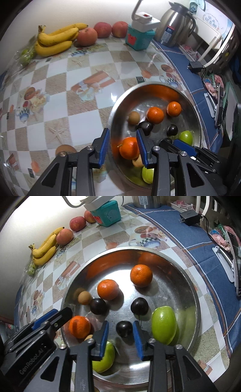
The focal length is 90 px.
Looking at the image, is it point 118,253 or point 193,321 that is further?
point 118,253

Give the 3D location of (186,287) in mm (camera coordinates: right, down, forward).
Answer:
(99, -18, 112)

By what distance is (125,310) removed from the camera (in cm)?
15.5

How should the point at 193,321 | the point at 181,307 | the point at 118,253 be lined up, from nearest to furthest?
the point at 193,321 < the point at 181,307 < the point at 118,253

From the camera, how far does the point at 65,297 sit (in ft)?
0.519

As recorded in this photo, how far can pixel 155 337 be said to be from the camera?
110mm

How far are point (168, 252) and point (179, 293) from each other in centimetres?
10.0

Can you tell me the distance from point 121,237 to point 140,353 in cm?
24.7

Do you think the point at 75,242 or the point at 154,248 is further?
the point at 75,242

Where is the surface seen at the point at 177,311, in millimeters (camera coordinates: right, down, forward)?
(94, 19, 128)

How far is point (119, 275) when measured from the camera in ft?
0.572

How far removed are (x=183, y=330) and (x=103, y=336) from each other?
11.6 centimetres

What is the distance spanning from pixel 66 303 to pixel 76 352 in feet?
0.408

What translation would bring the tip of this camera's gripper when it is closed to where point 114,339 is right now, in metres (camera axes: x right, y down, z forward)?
(-0.010, 0.032, 0.018)

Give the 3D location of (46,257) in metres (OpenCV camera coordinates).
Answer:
(-0.314, -0.181, 0.273)

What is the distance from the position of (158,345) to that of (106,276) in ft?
0.504

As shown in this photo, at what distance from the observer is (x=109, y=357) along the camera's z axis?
11.3 cm

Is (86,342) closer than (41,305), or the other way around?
(86,342)

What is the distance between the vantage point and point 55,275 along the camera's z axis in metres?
0.238

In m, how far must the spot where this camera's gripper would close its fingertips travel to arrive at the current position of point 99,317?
0.053

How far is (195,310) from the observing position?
3.82 inches

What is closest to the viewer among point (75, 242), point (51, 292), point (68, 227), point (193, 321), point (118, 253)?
point (193, 321)

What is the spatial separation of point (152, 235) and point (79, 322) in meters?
0.251

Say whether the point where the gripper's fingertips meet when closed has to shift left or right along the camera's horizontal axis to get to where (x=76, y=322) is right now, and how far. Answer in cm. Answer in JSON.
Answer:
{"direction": "left", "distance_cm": 7.1}

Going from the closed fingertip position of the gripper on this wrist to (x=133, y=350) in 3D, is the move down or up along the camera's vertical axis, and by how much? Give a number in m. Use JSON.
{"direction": "down", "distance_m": 0.047}

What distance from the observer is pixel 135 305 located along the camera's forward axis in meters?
0.134

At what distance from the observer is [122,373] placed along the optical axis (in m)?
0.116
